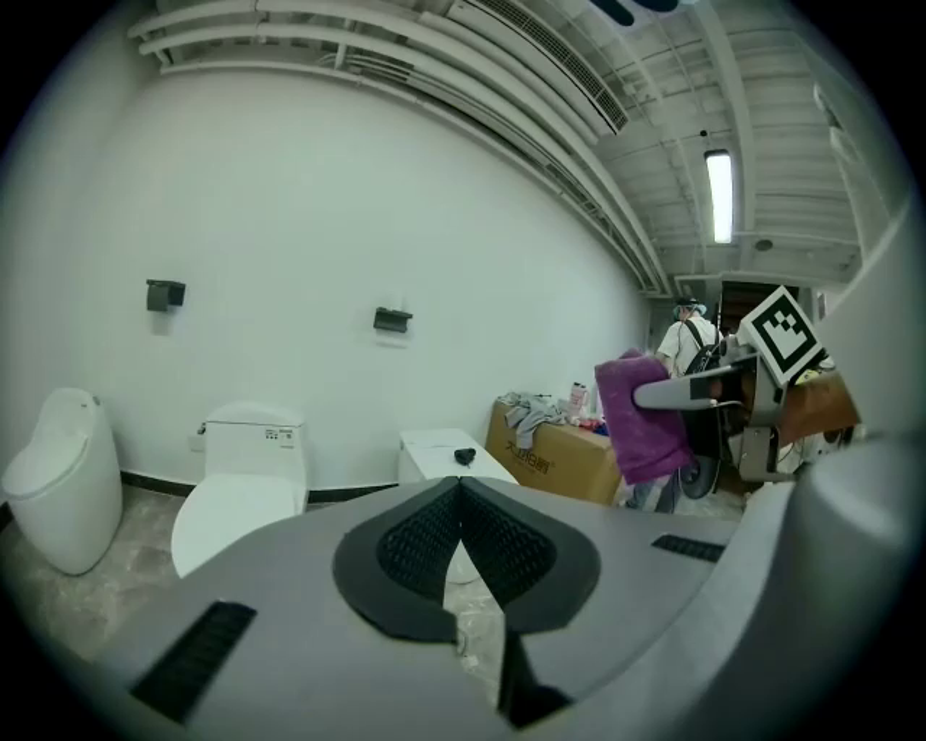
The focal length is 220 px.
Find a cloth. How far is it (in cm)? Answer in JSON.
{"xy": [531, 410], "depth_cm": 124.7}
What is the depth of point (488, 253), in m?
1.28
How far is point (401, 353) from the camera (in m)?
1.13
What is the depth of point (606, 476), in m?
0.94
